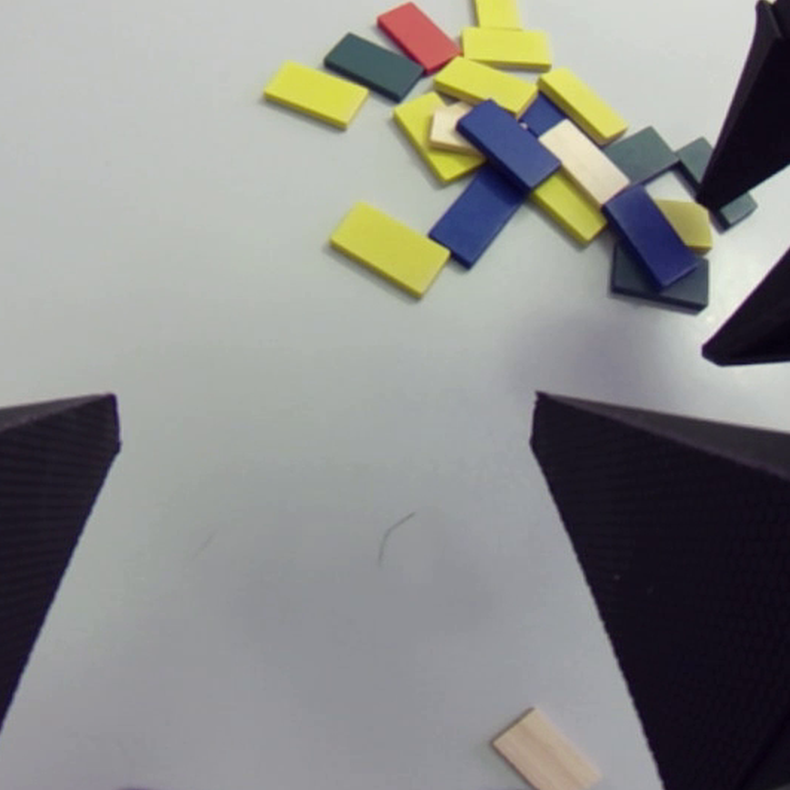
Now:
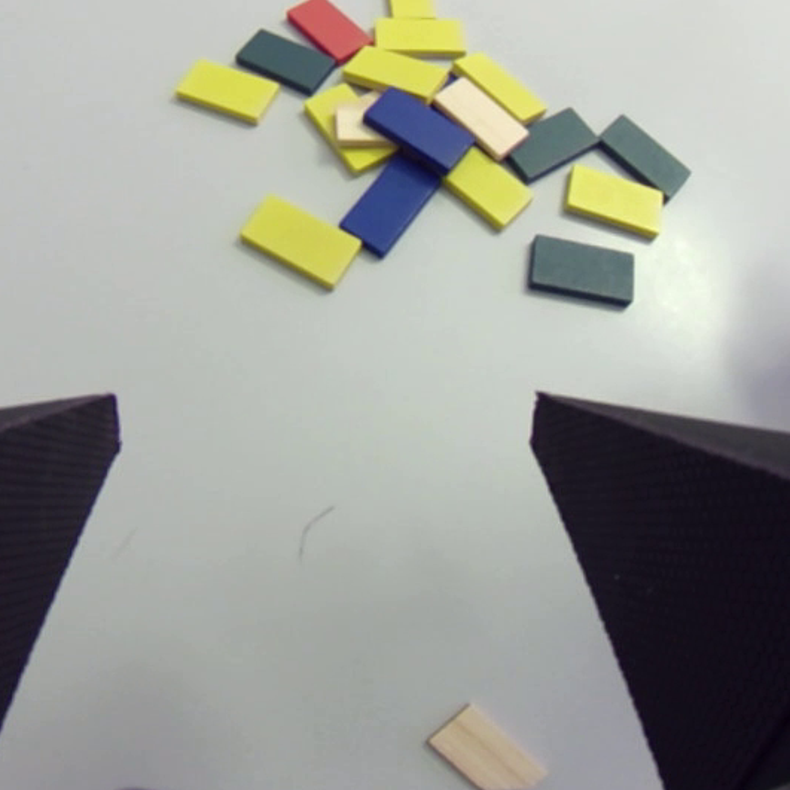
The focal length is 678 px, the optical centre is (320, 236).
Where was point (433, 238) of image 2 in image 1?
[519, 252]
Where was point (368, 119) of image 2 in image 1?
[460, 127]
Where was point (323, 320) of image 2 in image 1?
[412, 329]
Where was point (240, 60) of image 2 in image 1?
[328, 63]
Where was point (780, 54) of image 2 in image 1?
out of view
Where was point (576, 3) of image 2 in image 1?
[656, 20]
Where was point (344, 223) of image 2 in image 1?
[433, 233]
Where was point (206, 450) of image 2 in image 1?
[290, 453]
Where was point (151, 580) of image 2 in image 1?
[229, 581]
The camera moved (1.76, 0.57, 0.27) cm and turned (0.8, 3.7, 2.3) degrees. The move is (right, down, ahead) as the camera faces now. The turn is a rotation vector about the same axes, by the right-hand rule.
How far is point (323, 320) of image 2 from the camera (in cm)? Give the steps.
Match in image 1: (412, 329)
Lens distortion: small
With the camera's turn undone = (412, 329) rotated by (-0.8, -3.7, -2.3) degrees = (372, 335)
Disparity in x = 372 − 323 = 49 px
Pixels from centre = 372 − 320 = 52 px
Depth = (focal length × move right − pixels from centre × move ahead) ÷ disparity = (678 × 1.76 − 52 × 0.27) ÷ 49 = (1193.28 − 14.04) ÷ 49 = 1179.24 ÷ 49 = 24.1 cm
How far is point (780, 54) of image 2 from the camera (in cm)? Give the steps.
Match in image 1: out of view, so can't triangulate
Depth by eye ≈ 30.5 cm
